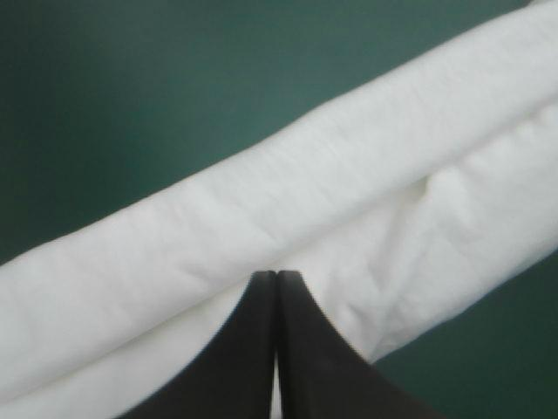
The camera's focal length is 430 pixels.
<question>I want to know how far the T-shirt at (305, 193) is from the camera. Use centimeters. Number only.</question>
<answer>21</answer>
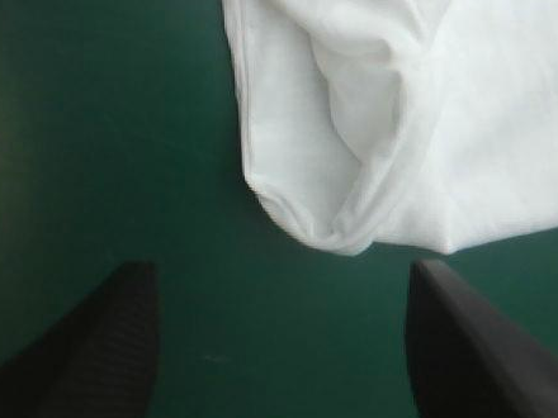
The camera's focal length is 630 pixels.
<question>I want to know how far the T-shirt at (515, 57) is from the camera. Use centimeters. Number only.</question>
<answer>21</answer>
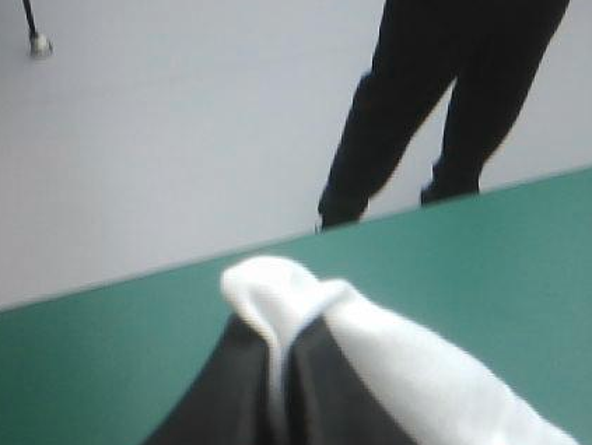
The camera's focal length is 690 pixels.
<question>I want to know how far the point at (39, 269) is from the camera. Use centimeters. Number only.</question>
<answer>187</answer>
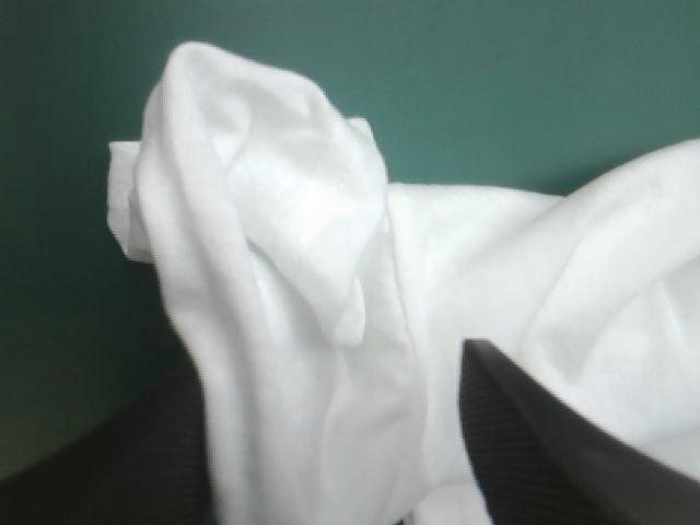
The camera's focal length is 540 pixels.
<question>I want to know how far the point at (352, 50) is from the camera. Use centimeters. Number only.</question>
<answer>20</answer>
